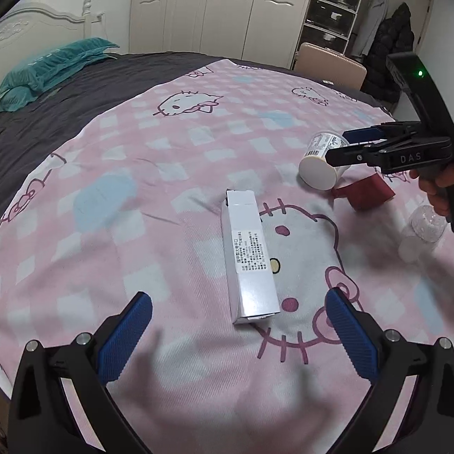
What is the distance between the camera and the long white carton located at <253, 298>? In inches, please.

5.8in

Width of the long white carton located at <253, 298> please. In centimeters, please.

3.5cm

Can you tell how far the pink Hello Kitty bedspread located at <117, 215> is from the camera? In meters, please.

0.191m

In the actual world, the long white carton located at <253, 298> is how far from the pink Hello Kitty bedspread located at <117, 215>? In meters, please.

0.154m

